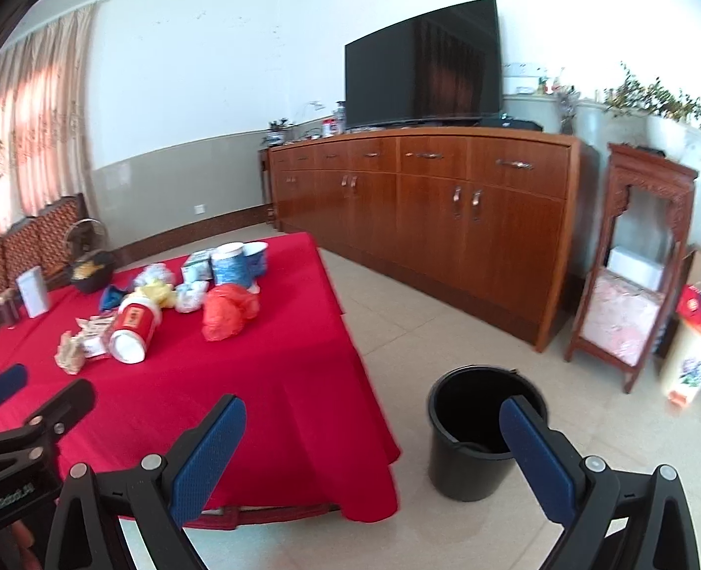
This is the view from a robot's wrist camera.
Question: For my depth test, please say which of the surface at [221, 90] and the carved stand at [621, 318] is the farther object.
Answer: That's the surface at [221, 90].

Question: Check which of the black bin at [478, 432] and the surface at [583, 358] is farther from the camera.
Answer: The surface at [583, 358] sits farther back.

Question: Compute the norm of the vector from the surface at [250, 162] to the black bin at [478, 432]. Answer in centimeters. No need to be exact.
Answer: About 296 centimeters.

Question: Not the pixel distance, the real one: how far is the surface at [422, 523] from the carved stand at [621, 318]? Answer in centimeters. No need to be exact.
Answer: It comes to 87 centimeters.

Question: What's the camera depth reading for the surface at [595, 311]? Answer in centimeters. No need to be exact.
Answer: Around 78 centimeters.

